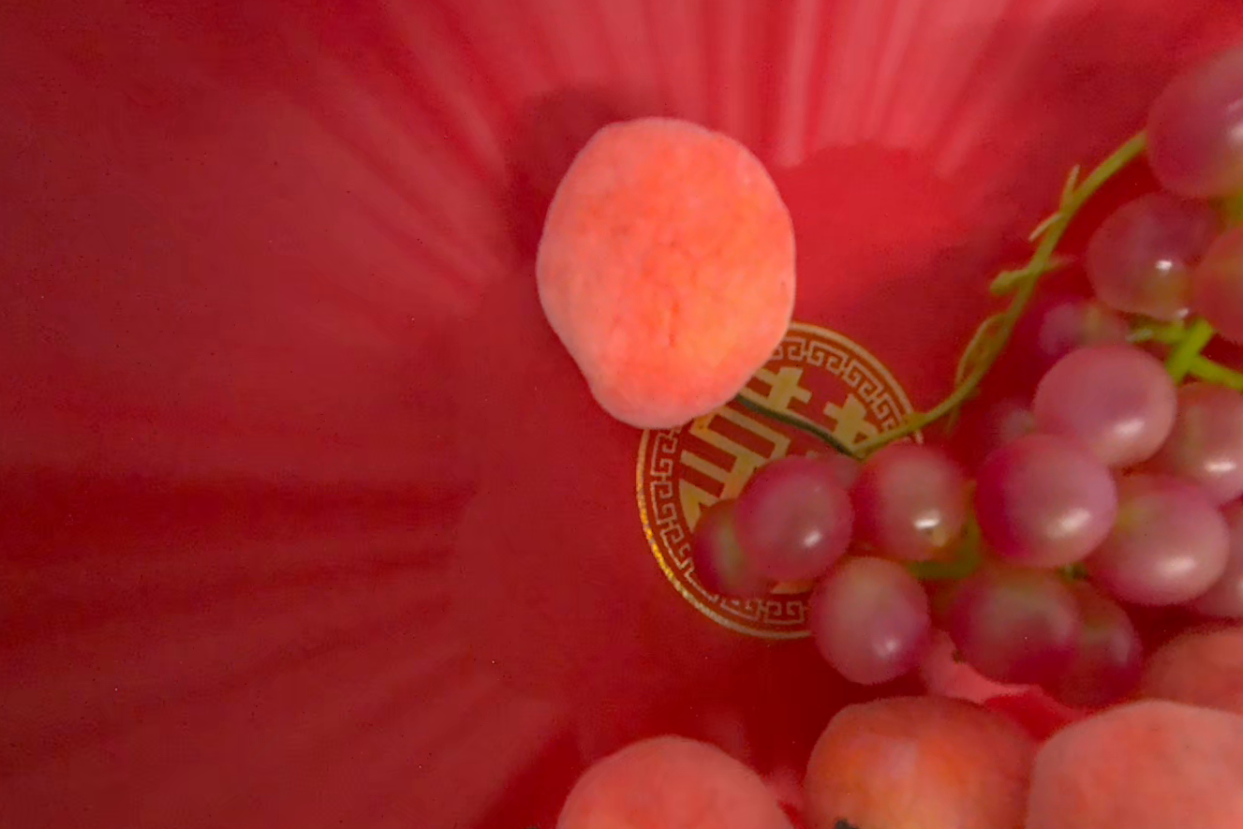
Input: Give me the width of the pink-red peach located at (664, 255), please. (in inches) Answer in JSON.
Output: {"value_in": 1.5}
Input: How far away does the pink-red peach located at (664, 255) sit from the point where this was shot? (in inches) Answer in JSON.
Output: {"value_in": 3.5}
